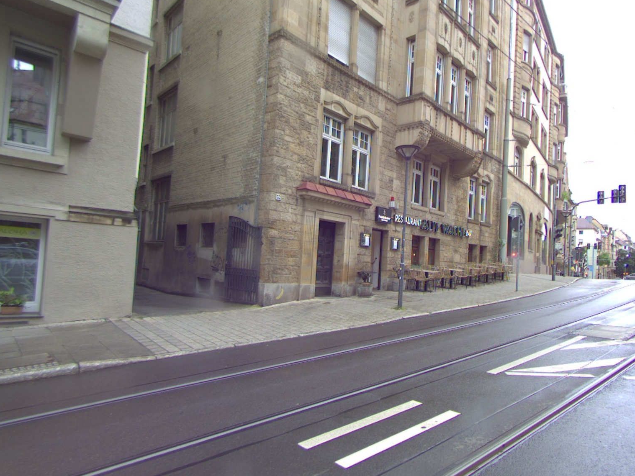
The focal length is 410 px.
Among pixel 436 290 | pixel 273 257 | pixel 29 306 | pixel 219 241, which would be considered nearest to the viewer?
pixel 29 306

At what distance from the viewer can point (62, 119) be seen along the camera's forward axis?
764cm

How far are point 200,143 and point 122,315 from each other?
7.31m

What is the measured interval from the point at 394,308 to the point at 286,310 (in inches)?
108

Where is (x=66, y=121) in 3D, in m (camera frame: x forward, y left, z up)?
(7.63, 4.55, 2.02)

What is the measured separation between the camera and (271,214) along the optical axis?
35.8ft

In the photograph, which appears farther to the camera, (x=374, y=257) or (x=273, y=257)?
(x=374, y=257)

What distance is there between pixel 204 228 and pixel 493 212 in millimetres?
15569

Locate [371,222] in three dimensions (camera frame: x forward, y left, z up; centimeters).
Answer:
(1403, -184, 49)

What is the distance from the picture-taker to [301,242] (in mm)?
11648

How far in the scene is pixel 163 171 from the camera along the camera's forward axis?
16.5 metres

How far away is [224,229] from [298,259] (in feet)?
7.94

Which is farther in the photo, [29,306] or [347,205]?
[347,205]

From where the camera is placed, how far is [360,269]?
13.2m

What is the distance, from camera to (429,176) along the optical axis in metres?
17.5

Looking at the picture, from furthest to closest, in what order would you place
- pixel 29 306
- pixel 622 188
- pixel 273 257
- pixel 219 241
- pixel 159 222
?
1. pixel 622 188
2. pixel 159 222
3. pixel 219 241
4. pixel 273 257
5. pixel 29 306

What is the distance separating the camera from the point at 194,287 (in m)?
13.6

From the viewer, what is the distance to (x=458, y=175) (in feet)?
61.9

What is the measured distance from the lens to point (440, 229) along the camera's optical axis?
1764 centimetres

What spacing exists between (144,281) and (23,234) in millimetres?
9403

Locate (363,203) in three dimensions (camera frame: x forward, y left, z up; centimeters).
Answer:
(1332, -152, 106)

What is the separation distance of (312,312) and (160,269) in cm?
834

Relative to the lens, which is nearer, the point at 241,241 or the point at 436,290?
the point at 241,241
